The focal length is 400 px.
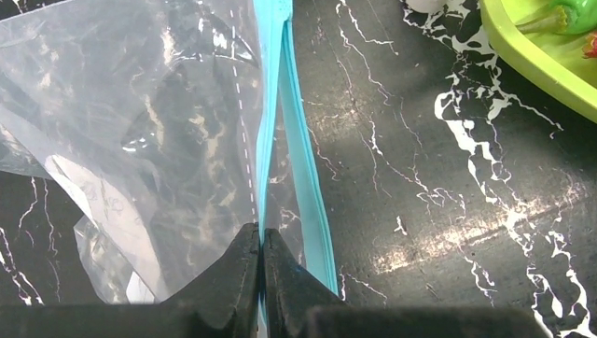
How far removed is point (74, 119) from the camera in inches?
13.86

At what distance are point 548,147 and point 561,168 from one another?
0.060ft

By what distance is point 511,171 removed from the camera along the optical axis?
31.3 centimetres

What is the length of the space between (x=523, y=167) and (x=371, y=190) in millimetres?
112

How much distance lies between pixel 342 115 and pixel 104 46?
0.223 m

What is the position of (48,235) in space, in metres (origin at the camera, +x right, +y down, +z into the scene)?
(-0.233, 0.062, 0.355)

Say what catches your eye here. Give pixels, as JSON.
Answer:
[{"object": "clear zip-top bag", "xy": [112, 119]}]

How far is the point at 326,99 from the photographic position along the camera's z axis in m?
0.328

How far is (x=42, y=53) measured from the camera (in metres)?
0.346

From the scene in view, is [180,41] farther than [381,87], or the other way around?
[180,41]

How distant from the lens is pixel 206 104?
0.354 metres

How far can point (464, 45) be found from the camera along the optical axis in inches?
12.48

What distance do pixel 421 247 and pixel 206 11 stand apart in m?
0.264

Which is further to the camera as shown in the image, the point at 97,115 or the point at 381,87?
the point at 97,115

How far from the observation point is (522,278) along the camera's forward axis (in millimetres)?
311

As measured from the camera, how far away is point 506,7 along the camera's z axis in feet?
1.001

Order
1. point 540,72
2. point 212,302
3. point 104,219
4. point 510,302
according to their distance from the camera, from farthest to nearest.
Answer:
point 104,219 > point 510,302 > point 540,72 > point 212,302

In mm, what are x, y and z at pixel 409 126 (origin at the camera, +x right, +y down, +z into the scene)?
(85, -32, 321)
